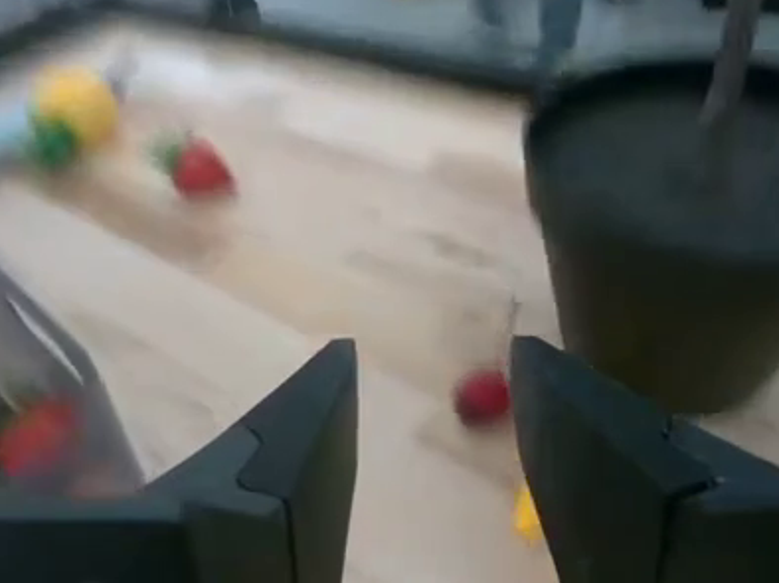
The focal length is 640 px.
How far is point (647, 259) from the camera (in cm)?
18.4
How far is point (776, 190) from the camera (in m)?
0.188
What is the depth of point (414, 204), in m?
0.355
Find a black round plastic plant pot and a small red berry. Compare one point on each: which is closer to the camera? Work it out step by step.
Black round plastic plant pot: at (685, 317), depth ≈ 19.5 cm
Small red berry: at (483, 396), depth ≈ 24.5 cm
Compare the depths: 19.5 < 24.5
Answer: black round plastic plant pot
